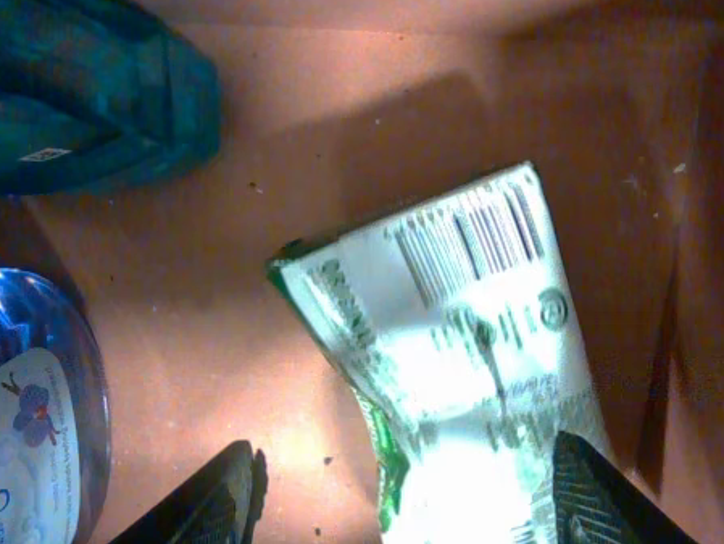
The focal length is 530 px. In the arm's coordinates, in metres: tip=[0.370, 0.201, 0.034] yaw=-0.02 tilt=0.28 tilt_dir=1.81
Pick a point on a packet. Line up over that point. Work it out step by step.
Packet: at (461, 344)
Spot straight below the gripper: (387, 440)
Offset right in the picture ≈ 0.015 m
Offset up in the picture ≈ 0.021 m
Picture right, in the arm's axes = (cos(yaw), sin(yaw)) = (cos(-0.02), sin(-0.02)) = (1.000, -0.020)
Picture up, in the arm's axes = (-sin(yaw), cos(yaw)) = (0.020, 1.000)
Move = offset right · picture right + offset up · picture up = 0.015 · (1.000, -0.020) + 0.021 · (0.020, 1.000) = (0.015, 0.021) m
Goal = tip + move = (0.370, 0.201) + (0.015, 0.021) = (0.385, 0.222) m
Distance to move = √(0.015² + 0.021²) = 0.026 m
Lined up already (within 0.02 m)? 0.026 ≥ 0.02, so no
